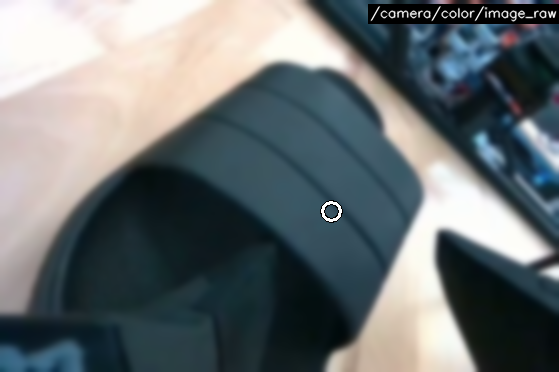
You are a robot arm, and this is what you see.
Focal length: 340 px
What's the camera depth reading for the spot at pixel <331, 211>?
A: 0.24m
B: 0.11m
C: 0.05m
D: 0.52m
B: 0.11m
